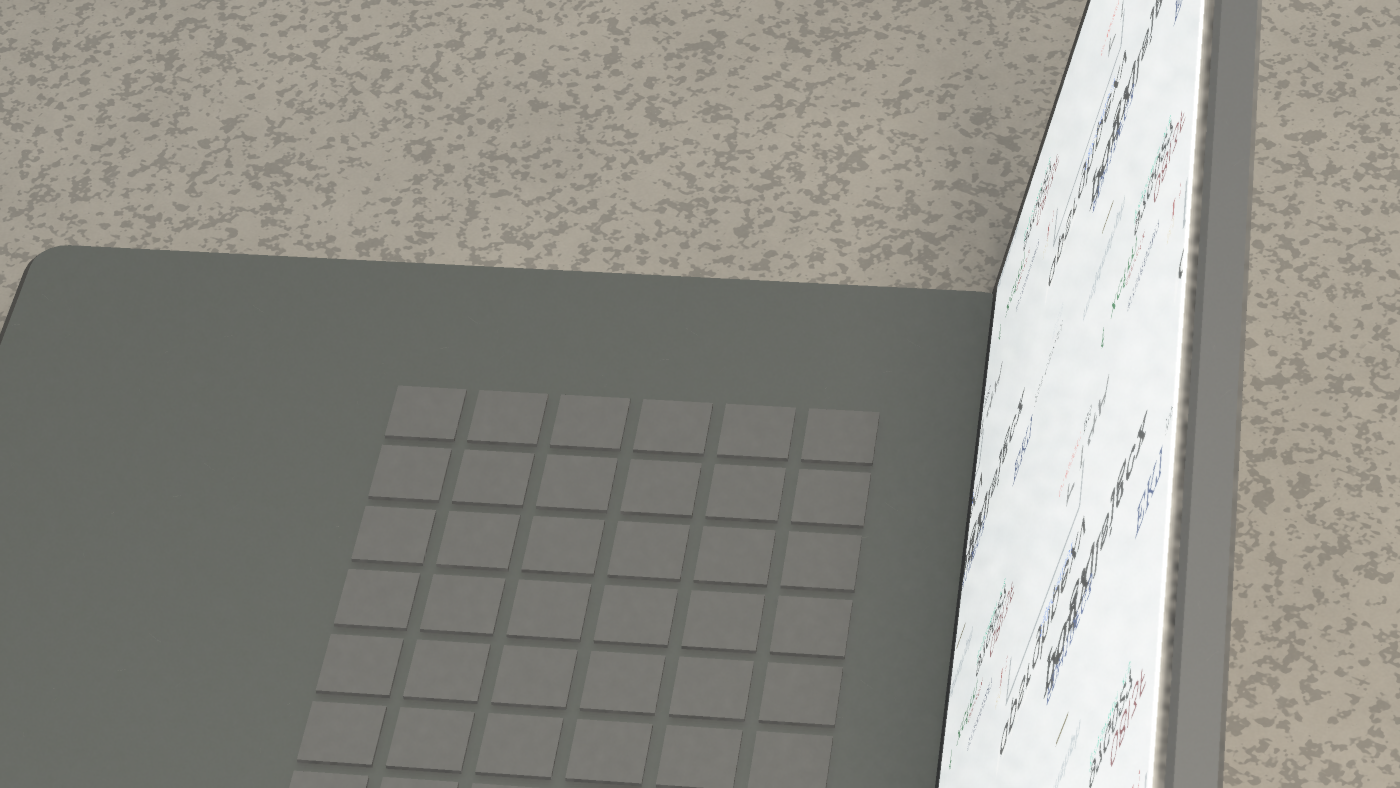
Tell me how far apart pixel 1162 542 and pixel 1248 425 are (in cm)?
31.4

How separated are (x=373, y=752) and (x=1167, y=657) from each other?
29.6cm

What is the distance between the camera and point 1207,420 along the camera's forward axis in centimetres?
55.4

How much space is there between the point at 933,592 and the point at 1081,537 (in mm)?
178

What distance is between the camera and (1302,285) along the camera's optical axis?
0.890 meters

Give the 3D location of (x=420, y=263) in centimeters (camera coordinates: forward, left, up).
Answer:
(89.6, 6.6, 3.1)

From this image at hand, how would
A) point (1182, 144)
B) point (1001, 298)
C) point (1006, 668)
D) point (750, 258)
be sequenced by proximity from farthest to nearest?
point (750, 258) > point (1001, 298) > point (1006, 668) > point (1182, 144)

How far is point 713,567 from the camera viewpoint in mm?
820

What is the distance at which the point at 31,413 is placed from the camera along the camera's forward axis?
2.847 feet

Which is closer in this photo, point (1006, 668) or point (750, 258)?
point (1006, 668)

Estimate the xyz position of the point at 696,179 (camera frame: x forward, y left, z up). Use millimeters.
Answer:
(929, 1, 53)

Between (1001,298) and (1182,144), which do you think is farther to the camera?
(1001,298)

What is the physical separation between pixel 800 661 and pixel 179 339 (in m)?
0.179

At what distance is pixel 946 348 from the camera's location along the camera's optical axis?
865mm

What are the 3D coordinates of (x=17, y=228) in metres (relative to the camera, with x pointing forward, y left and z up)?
(0.931, 0.169, 0.041)

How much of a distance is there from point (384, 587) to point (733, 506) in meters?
0.079

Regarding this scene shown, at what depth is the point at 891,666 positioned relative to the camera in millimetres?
798

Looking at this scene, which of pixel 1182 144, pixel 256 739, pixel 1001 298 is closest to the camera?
pixel 1182 144

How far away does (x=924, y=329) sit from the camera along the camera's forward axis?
870mm

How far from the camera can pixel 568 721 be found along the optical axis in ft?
2.601

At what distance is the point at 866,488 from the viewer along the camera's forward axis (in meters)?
0.834

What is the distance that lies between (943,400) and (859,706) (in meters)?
0.092
